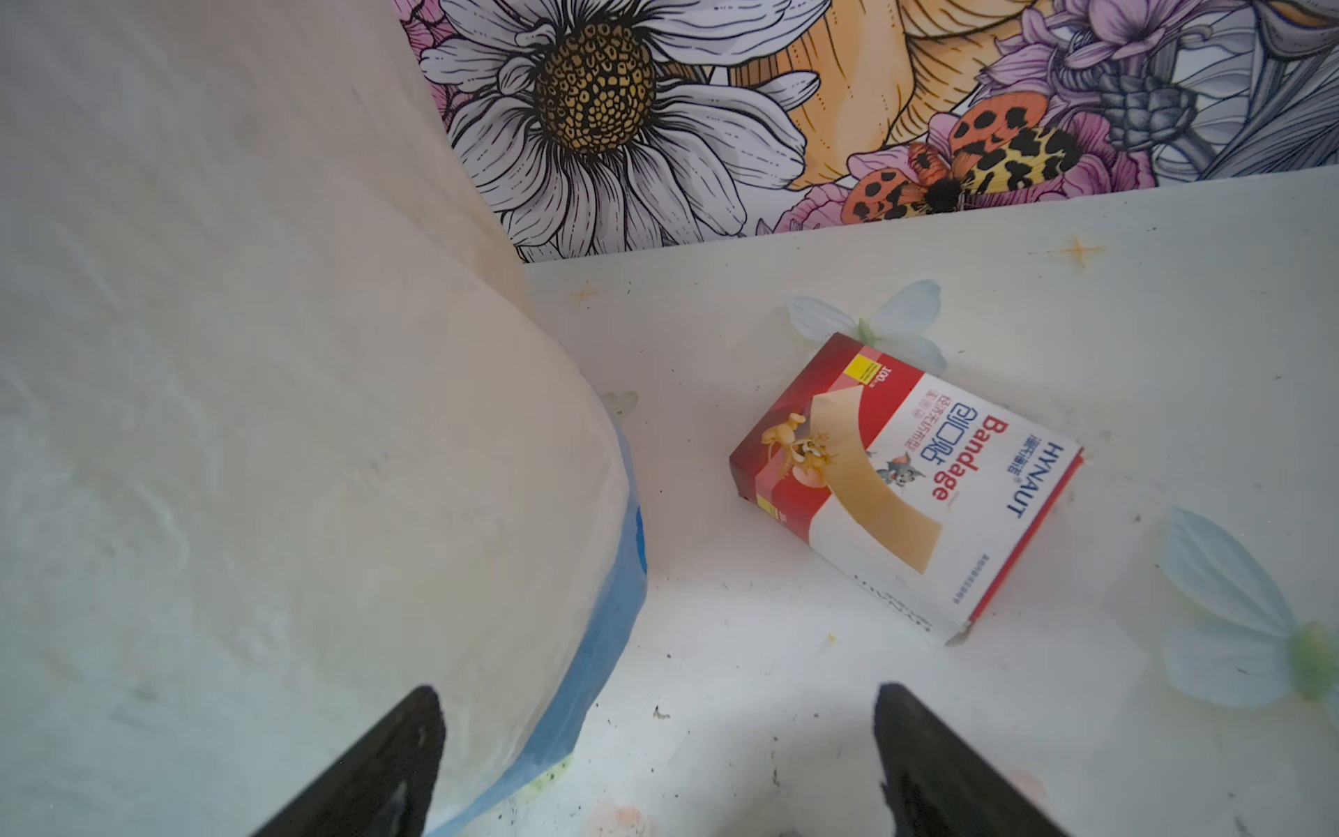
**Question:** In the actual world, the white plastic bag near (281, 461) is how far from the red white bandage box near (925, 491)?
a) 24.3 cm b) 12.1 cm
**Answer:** a

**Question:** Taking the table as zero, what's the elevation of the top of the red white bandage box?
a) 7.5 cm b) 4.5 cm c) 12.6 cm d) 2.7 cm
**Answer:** b

